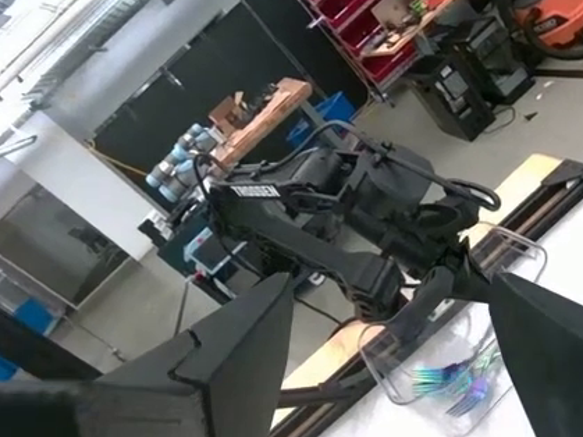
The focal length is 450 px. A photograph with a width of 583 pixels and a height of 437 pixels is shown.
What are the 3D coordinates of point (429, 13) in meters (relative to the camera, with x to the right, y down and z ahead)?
(0.876, -1.306, 2.739)

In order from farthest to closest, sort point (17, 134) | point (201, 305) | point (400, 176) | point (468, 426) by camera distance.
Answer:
point (17, 134) → point (201, 305) → point (468, 426) → point (400, 176)

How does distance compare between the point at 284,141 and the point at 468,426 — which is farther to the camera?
the point at 284,141

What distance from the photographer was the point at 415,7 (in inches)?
117.18

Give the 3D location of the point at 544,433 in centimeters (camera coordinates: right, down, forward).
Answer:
(4.7, 4.0, 7.8)

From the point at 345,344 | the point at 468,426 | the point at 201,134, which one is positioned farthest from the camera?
the point at 201,134

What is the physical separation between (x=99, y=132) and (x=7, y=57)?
0.927 metres

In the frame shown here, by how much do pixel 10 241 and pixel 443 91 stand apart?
184.47 inches

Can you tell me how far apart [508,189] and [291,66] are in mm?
4066

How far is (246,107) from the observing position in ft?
10.575

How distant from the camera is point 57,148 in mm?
5093

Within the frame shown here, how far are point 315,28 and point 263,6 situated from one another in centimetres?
53.6

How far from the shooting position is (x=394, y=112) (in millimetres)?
4285

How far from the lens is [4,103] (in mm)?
4710

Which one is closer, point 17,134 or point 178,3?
point 178,3

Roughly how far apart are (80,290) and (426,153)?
4.057 meters

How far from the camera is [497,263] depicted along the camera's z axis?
0.661 m

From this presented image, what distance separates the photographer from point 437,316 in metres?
0.674

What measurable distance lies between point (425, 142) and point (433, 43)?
721mm

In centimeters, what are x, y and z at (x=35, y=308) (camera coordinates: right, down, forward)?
(-232.1, 82.0, 441.2)

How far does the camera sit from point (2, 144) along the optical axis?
5.003m

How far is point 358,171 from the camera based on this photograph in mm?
457

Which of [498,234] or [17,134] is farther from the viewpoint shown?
[17,134]
